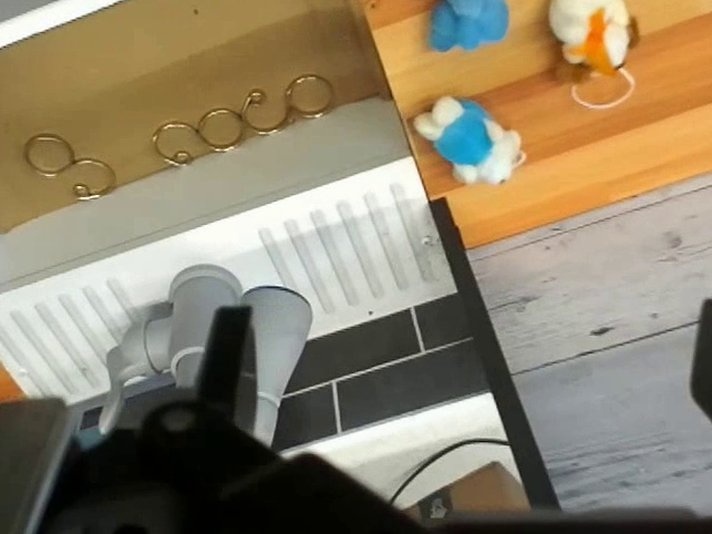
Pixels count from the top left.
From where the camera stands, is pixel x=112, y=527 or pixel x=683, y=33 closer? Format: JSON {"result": "pixel x=112, y=527"}
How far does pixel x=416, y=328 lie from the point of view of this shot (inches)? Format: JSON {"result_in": 21.6}
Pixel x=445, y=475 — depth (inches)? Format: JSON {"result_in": 19.2}
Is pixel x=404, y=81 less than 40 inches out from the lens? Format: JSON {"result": true}
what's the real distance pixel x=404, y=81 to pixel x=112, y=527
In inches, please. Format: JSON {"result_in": 15.2}
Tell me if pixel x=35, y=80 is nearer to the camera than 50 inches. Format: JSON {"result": true}
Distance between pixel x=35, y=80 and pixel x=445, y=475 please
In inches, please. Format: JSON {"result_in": 14.7}
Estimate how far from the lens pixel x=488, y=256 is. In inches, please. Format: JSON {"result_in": 20.7}
